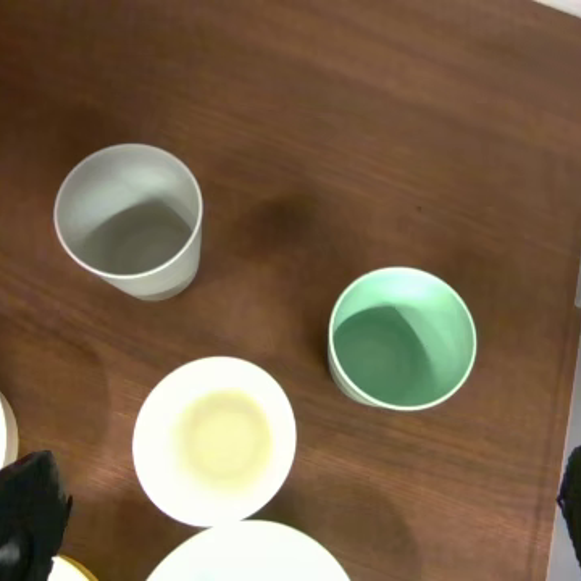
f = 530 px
### Give the straight-line distance between the green cup at pixel (402, 328) and the tool tip.
Approx. 25.8 cm

